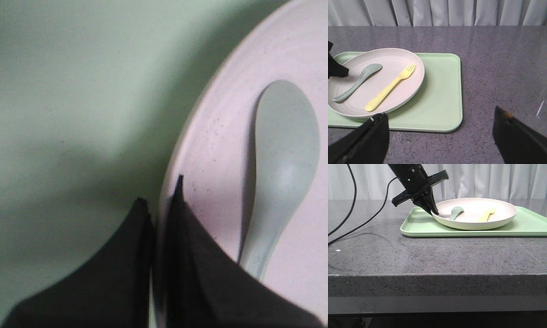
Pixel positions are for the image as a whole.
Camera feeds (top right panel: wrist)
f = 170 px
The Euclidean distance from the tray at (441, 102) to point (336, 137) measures 21.0 centimeters.
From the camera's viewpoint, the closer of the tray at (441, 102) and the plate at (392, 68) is the tray.
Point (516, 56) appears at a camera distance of 50.2 centimeters.
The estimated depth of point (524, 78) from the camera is 42.4 centimeters.
